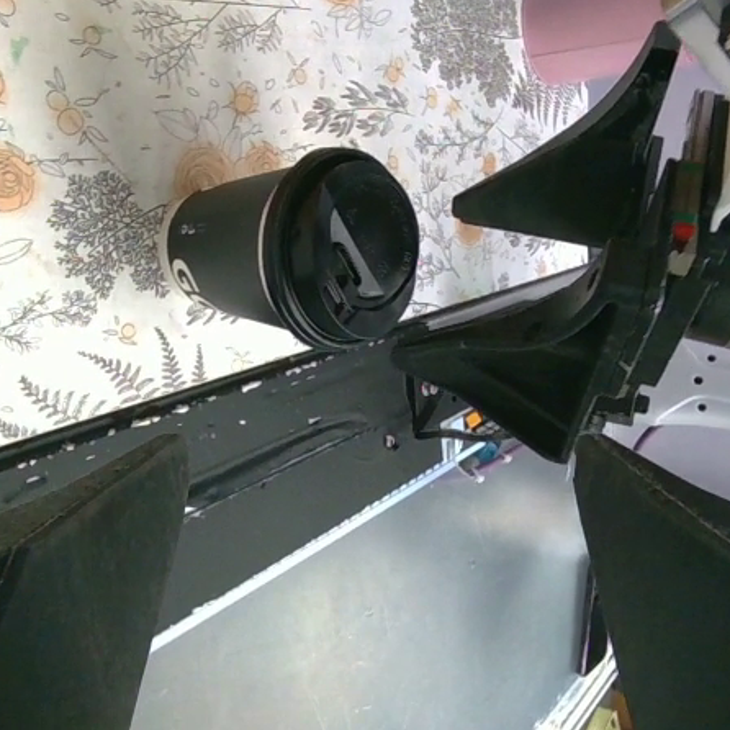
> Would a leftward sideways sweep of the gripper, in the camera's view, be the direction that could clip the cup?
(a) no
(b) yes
b
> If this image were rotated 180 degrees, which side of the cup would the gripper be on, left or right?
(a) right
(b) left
b
